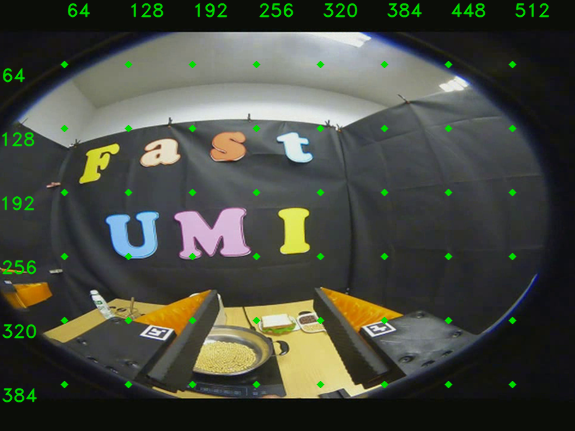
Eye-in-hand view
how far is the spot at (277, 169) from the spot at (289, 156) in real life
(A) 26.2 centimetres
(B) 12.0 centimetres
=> B
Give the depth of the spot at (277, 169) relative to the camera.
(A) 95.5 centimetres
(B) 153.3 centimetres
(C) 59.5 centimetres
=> A
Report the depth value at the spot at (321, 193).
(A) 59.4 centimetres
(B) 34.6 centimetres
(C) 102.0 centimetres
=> C
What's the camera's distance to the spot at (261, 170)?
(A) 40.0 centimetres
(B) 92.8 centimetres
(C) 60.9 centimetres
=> B
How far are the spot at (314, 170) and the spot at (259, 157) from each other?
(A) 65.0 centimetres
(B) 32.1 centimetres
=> B
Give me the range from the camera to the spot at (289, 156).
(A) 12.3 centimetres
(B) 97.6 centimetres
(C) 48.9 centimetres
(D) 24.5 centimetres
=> B
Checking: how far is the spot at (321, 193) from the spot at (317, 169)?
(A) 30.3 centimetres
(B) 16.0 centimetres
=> B
